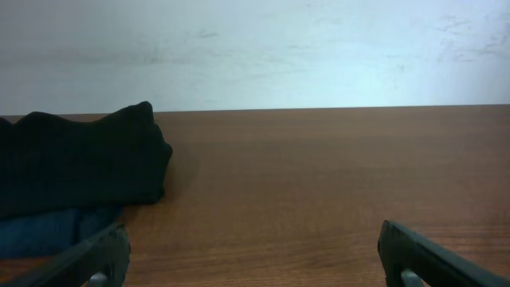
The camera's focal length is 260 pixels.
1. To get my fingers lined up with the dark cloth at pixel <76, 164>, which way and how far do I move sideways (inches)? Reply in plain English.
Taken left-right from the claw, the dark cloth at pixel <76, 164> is located 9 in left.
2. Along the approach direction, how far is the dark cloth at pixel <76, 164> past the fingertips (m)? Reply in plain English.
Along the gripper's pointing direction, the dark cloth at pixel <76, 164> lies ahead of the fingertips by 0.22 m.
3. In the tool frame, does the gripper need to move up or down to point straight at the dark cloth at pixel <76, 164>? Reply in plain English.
For pointing at the dark cloth at pixel <76, 164>, the required vertical shift in the tool frame is down.
